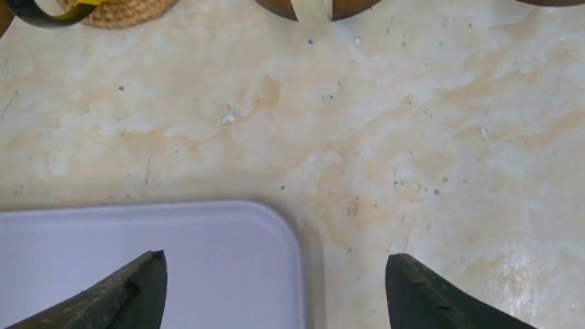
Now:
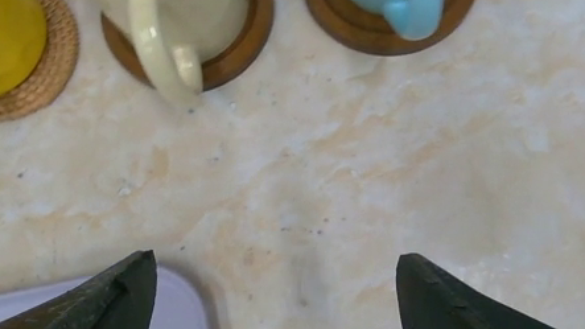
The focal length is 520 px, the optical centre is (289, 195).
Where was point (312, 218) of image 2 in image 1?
[429, 175]
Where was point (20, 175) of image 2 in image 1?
[121, 87]
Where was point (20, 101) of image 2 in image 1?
[130, 9]
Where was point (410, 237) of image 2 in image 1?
[538, 211]
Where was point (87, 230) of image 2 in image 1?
[184, 154]
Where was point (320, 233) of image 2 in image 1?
[436, 192]
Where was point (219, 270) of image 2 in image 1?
[320, 216]
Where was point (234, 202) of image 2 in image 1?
[345, 146]
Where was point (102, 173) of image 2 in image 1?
[206, 97]
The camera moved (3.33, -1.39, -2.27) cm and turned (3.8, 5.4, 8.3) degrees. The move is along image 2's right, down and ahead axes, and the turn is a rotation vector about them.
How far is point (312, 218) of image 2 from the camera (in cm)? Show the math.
Match in image 1: (429, 175)
Lens distortion: small
Without the rotation = (429, 175) rotated by (-3.8, -5.4, -8.3) degrees = (376, 193)
Disparity in x = 376 - 312 = 64 px
Pixels from centre = 376 - 289 = 87 px
Depth = (focal length * move right - pixels from centre * move ahead) / disparity = (520 * 3.33 - 87 * (-2.27)) / 64 = (1731.6 - (-197.49)) / 64 = 1929.09 / 64 = 30.1 cm
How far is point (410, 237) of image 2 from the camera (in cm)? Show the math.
Match in image 1: (538, 211)
Lens distortion: small
Without the rotation = (538, 211) rotated by (-3.8, -5.4, -8.3) degrees = (483, 213)
Disparity in x = 483 - 410 = 73 px
Pixels from centre = 483 - 289 = 194 px
Depth = (focal length * move right - pixels from centre * move ahead) / disparity = (520 * 3.33 - 194 * (-2.27)) / 73 = (1731.6 - (-440.38)) / 73 = 2171.98 / 73 = 29.8 cm
